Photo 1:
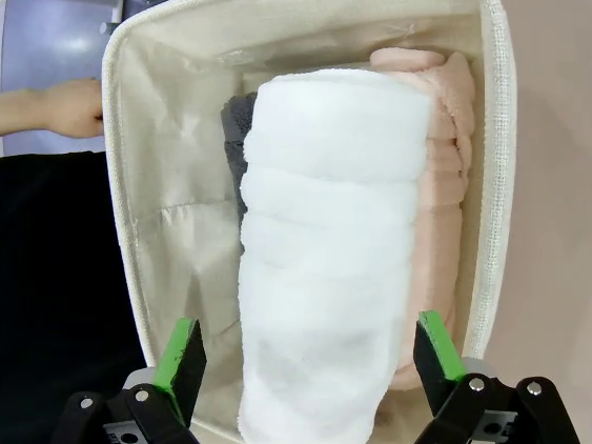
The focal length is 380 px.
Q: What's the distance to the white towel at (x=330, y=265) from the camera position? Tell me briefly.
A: 5.7in or so.
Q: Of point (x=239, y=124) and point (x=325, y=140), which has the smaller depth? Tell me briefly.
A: Closer: point (x=325, y=140)
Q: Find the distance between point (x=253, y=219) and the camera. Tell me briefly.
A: Close to 6.1in.
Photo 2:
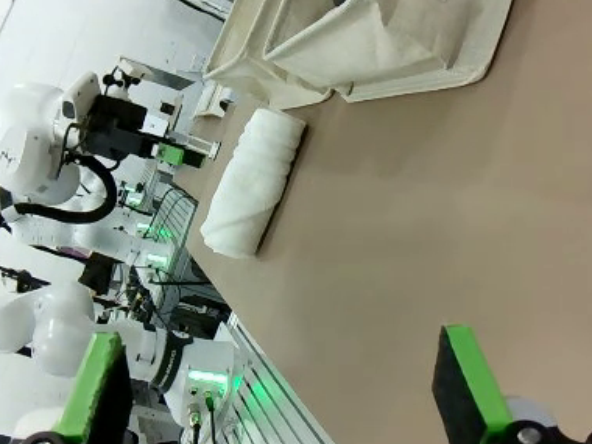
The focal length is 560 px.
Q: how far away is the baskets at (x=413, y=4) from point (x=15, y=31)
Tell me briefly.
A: Roughly 179.2in in a straight line.
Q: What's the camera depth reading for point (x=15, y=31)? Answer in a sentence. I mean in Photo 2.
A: The depth is 158.5in.
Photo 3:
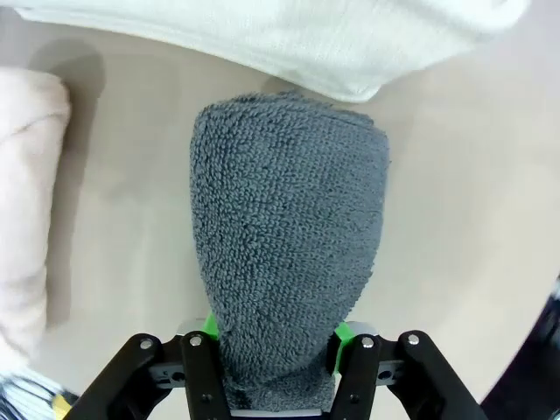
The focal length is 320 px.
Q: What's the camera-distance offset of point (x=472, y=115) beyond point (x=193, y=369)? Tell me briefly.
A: 4.3in farther.
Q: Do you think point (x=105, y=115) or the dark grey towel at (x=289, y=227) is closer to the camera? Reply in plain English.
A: The dark grey towel at (x=289, y=227), by the look of it.
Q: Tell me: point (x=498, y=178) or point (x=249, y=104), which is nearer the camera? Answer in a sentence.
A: Point (x=249, y=104) is closest.
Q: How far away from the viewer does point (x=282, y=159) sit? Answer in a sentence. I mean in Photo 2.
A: I'd say 29.9in.
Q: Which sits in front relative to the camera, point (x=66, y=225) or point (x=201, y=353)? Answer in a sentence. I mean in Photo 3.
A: I'd say point (x=201, y=353).
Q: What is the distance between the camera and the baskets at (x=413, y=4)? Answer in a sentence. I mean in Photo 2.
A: It's 15.9in away.
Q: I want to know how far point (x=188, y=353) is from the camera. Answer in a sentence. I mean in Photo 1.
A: That's 4.6in.
